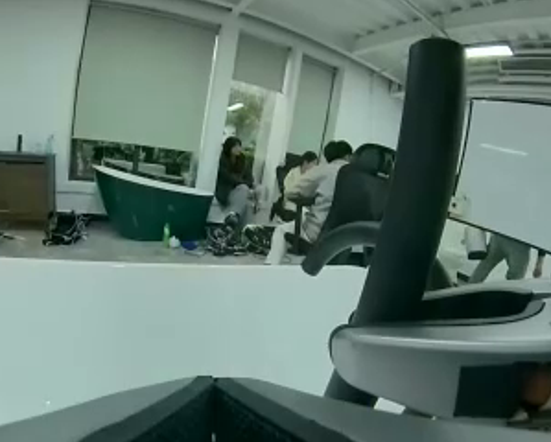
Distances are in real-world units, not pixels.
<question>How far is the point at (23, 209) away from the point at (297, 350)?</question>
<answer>2522 mm</answer>
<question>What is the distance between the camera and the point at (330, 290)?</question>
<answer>1016 mm</answer>
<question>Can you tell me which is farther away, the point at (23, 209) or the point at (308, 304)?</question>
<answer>the point at (23, 209)</answer>
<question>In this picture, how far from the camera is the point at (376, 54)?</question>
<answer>3609 mm</answer>
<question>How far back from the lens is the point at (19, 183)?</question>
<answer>1750 mm</answer>
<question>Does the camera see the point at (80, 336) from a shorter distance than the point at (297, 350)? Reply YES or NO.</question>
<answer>YES</answer>
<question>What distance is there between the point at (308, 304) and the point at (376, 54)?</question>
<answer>3925 mm</answer>
